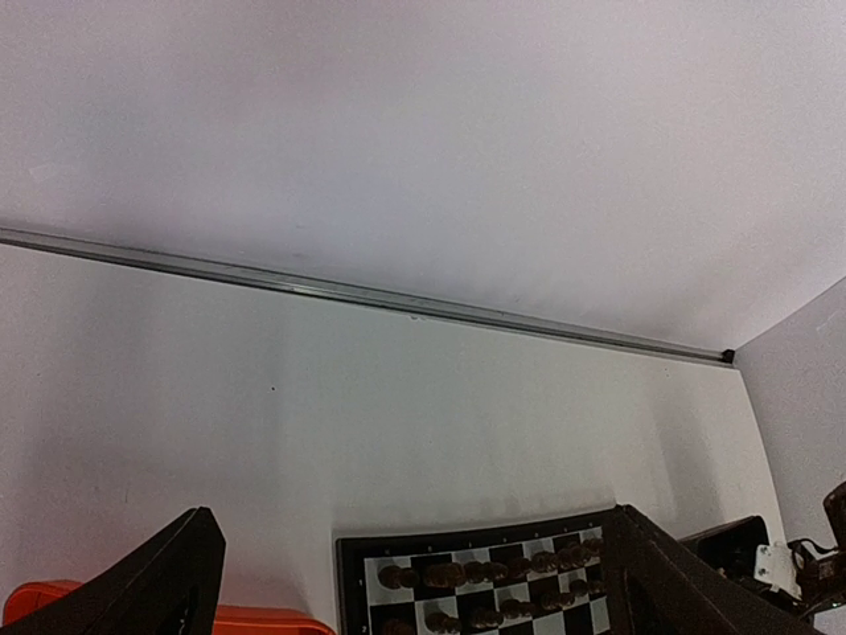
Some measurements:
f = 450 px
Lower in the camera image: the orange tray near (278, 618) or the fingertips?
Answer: The orange tray near (278, 618).
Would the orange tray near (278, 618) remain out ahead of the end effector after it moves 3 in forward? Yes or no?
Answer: No.
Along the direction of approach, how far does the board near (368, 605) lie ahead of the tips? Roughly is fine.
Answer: About 3 in.
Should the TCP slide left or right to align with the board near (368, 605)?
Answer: Left.
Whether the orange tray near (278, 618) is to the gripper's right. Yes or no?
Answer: No.
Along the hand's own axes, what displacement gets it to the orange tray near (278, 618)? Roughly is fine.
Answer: 3 in left, 6 in down and 2 in forward.
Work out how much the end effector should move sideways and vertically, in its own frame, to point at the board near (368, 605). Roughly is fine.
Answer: 1 in left and 7 in down.
